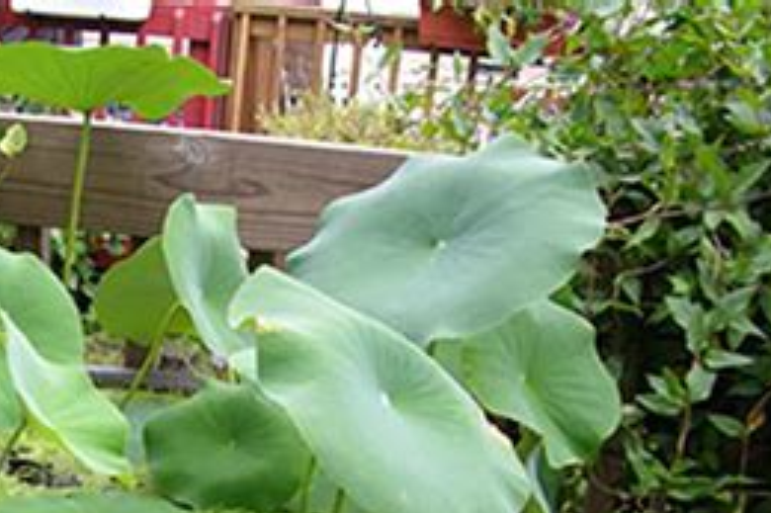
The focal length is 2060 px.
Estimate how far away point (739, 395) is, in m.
2.438
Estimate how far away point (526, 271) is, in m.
1.958
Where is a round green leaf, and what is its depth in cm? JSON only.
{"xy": [455, 238], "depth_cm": 205.6}
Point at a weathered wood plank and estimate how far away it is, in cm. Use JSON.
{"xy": [176, 170], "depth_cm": 263.3}
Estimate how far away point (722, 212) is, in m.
2.298
